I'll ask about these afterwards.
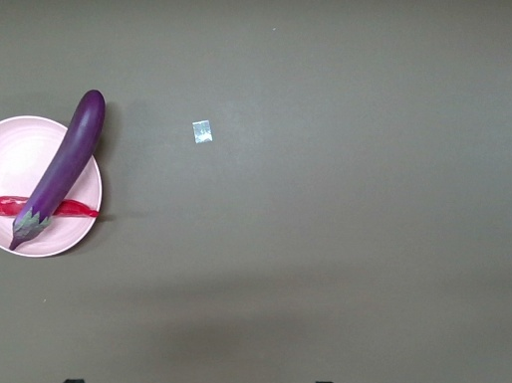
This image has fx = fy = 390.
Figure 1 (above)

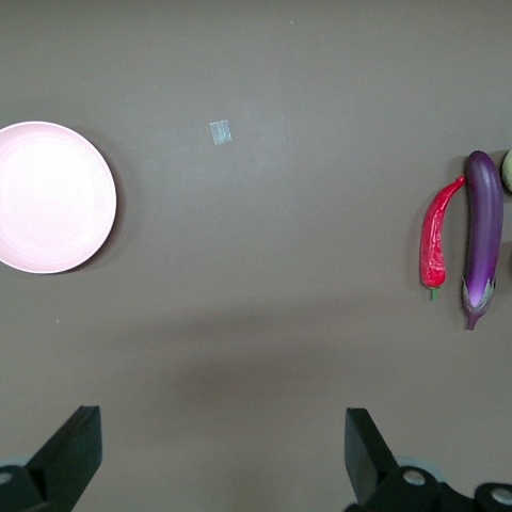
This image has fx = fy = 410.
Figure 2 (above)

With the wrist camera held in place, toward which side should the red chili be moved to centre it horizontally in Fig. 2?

Left.

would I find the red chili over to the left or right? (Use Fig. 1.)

Left.

